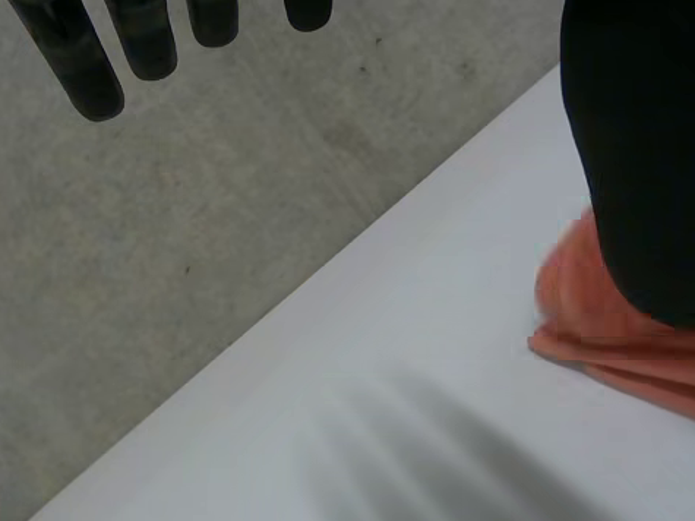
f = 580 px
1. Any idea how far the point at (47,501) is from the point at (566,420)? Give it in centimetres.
59.8 centimetres.
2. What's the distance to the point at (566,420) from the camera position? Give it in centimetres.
26.3 centimetres.
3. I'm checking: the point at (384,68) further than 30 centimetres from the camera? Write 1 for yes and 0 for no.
1
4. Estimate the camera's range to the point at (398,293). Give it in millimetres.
483 millimetres.
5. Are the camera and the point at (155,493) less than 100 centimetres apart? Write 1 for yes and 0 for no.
1
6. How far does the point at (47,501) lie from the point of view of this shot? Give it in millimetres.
627 millimetres.
